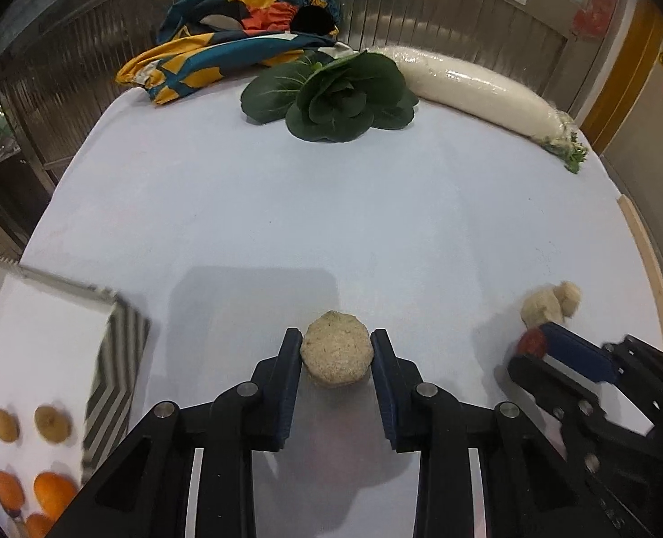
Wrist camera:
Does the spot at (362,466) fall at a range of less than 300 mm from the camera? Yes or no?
yes
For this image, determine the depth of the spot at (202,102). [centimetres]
25.3 cm
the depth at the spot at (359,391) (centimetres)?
12.6 cm
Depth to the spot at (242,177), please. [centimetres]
19.0 cm
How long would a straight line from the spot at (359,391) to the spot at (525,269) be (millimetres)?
152 mm
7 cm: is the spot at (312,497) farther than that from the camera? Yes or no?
yes
